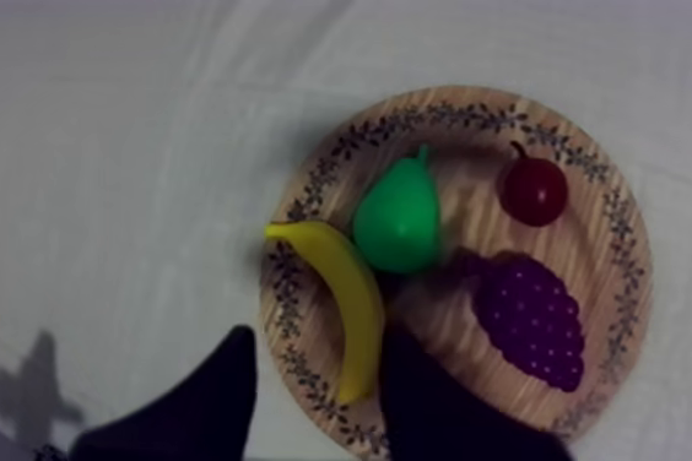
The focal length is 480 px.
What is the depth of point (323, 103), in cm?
38.6
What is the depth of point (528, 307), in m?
0.29
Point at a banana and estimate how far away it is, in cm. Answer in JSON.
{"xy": [342, 300], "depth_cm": 34.1}
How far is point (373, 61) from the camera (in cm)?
37.8
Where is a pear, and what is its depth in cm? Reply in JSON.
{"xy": [399, 221], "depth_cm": 31.9}
